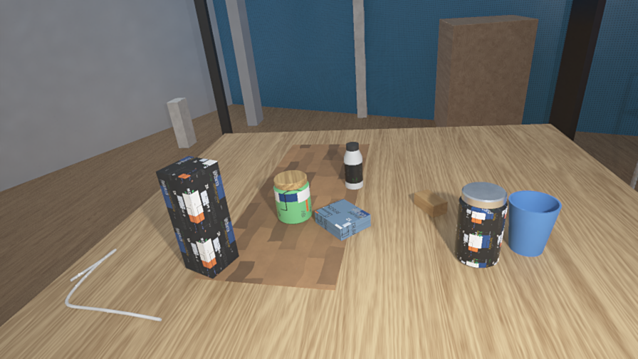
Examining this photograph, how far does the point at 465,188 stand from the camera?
0.572 meters

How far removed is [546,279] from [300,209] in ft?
1.427

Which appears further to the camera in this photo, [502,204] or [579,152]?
[579,152]

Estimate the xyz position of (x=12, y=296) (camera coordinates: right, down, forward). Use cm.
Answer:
(-146.7, 56.1, 173.9)

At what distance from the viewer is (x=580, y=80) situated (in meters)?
2.209

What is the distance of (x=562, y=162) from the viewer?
2.972 feet

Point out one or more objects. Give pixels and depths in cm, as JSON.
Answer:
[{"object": "jar", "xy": [480, 224], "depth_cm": 54.9}, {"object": "cup", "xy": [529, 224], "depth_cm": 57.3}, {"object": "bottle", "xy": [353, 166], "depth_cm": 84.2}]

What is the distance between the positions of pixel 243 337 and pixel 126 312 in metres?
0.202

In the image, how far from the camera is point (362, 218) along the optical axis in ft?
2.303

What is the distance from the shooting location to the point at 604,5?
2023mm

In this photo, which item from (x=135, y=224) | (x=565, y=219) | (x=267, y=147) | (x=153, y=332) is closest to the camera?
(x=153, y=332)

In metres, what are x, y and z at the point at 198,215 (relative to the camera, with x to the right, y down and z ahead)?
(-0.190, 0.056, 0.571)

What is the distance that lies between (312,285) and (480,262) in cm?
27.1

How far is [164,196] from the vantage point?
588mm

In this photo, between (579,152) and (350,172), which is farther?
(579,152)

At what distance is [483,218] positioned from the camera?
54.3cm

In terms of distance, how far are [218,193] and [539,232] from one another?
52.0 cm

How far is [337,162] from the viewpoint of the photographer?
102.4 centimetres
